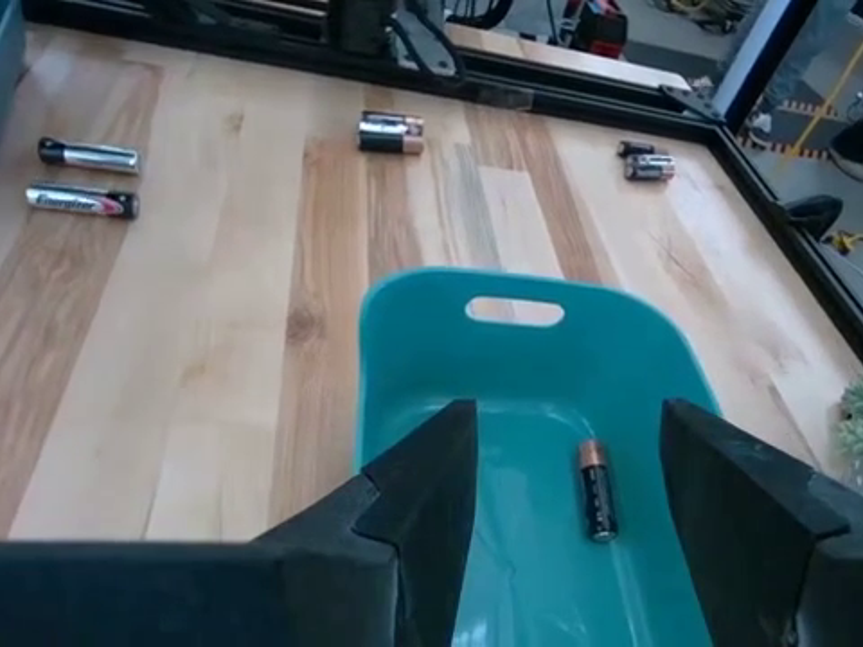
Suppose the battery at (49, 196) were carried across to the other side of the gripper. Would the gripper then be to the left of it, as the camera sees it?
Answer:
yes
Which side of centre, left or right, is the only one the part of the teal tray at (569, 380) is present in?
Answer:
right
